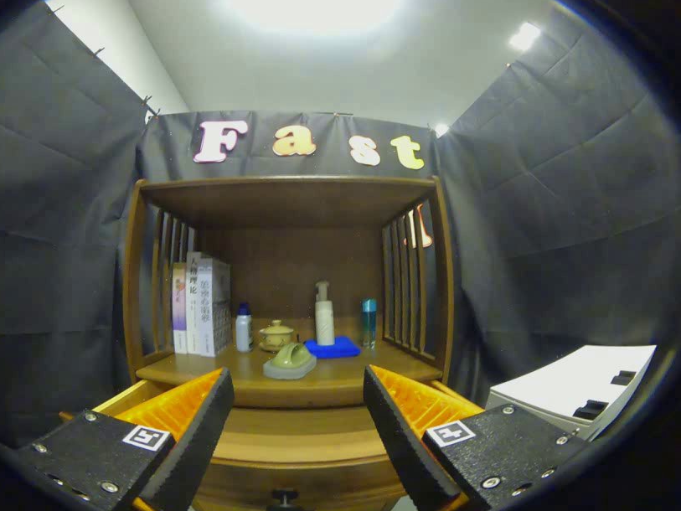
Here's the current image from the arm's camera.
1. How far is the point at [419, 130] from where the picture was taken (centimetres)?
Around 160.6 centimetres.
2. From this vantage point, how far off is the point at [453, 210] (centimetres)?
Around 140.6 centimetres.
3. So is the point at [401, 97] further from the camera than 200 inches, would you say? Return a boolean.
False
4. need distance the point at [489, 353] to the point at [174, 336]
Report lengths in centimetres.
Around 124.0 centimetres.
